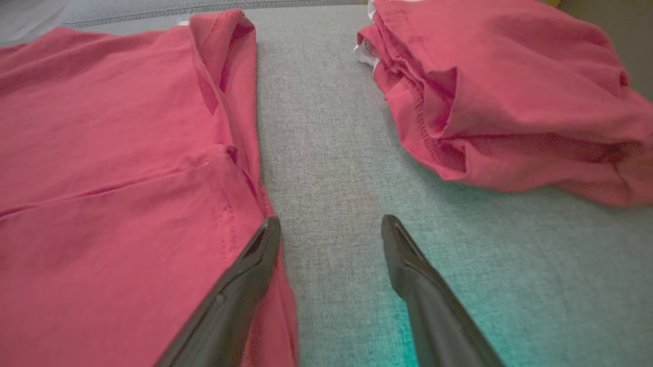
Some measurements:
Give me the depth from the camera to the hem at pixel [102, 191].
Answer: 10.6 centimetres
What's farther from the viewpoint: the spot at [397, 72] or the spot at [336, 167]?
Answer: the spot at [397, 72]
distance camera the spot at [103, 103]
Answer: 14.0 centimetres
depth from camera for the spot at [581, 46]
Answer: 14.1 centimetres
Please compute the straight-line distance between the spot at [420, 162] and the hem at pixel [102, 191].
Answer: 14.2 centimetres
